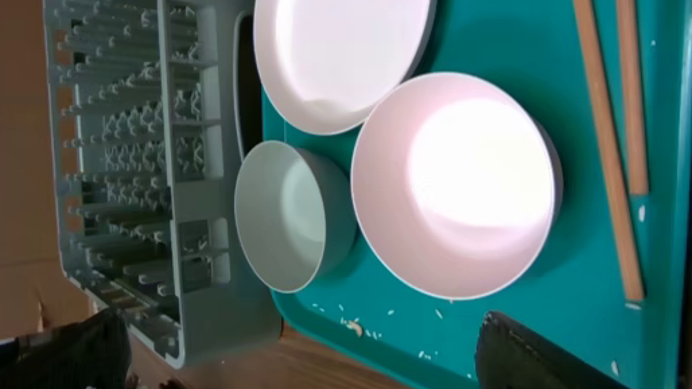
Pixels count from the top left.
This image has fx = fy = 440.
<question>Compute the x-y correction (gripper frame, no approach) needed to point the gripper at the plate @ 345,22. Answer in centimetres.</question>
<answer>It's 3.2cm to the right and 3.8cm up in the gripper's frame.</answer>
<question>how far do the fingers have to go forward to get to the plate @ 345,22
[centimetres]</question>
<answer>28.0cm ahead.</answer>
